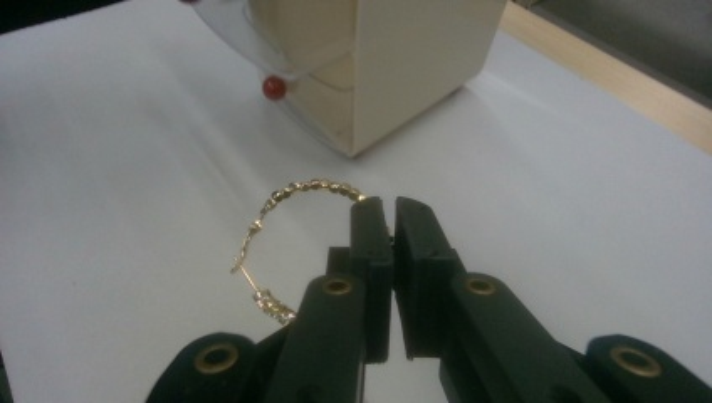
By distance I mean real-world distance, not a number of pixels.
- dist pixel x=640, y=93 to pixel x=136, y=183: 485mm
- measured depth of pixel x=640, y=93: 376mm
- pixel x=549, y=192 ↔ pixel x=586, y=178 distance: 36mm
- distance from camera to pixel x=657, y=284: 243mm
- range pixel x=452, y=93 to pixel x=657, y=284: 216mm
- pixel x=136, y=183 vs pixel x=452, y=93 farther: pixel x=452, y=93
- pixel x=549, y=192 depth: 282mm
